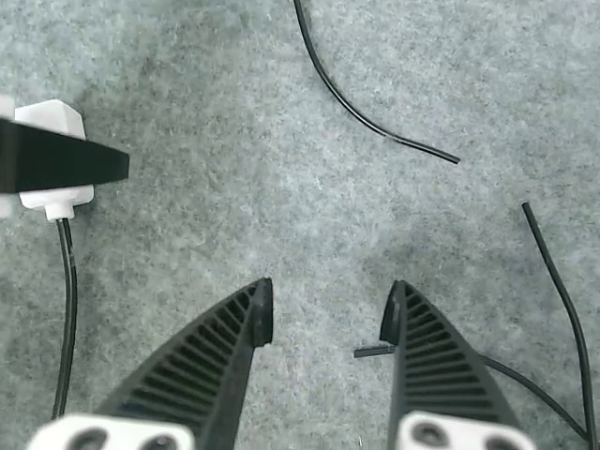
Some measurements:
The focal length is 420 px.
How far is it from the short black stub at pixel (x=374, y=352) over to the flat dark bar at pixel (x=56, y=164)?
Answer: Approximately 15.8 cm
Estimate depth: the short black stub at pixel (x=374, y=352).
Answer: Approximately 20.8 cm
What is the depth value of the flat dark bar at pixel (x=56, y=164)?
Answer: Approximately 14.7 cm
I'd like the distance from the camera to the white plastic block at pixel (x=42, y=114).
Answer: Approximately 20.3 cm
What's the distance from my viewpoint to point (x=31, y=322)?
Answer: Approximately 21.0 cm
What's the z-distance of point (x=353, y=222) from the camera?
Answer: Approximately 21.7 cm
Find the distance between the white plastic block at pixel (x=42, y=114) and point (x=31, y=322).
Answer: Approximately 10.2 cm
